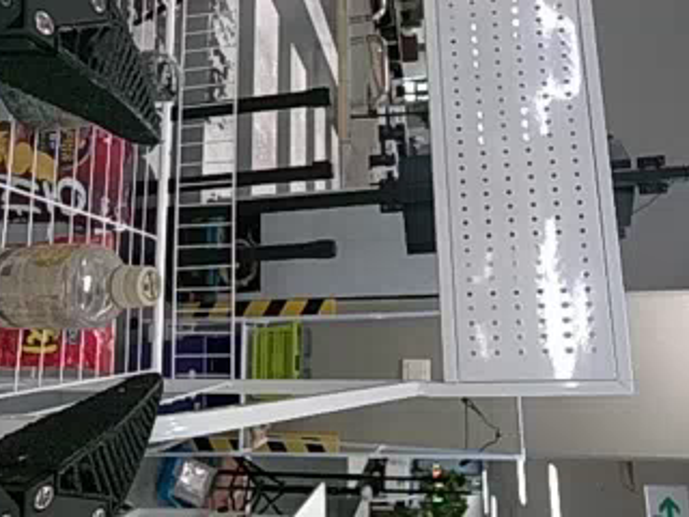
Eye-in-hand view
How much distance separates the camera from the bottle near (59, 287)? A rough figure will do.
0.3m
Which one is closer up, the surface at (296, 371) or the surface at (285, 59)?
the surface at (296, 371)
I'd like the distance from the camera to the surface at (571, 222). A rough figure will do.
0.5m
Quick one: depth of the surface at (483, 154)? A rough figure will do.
0.5m
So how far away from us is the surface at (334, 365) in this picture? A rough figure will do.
2.2m
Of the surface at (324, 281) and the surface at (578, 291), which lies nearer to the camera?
the surface at (578, 291)
